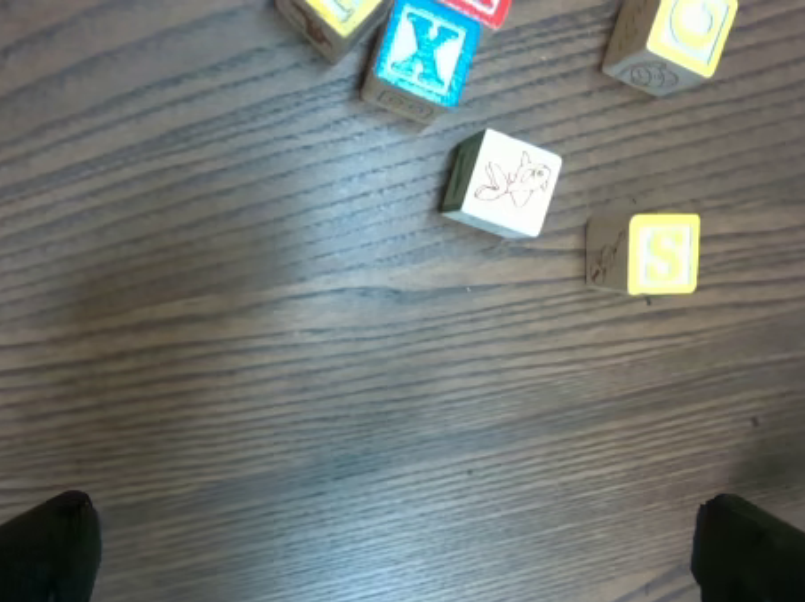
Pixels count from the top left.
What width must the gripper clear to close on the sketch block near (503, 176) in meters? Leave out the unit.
0.037
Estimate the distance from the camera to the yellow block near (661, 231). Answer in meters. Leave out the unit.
0.215
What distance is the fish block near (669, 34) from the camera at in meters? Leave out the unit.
0.205
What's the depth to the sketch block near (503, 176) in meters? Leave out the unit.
0.201
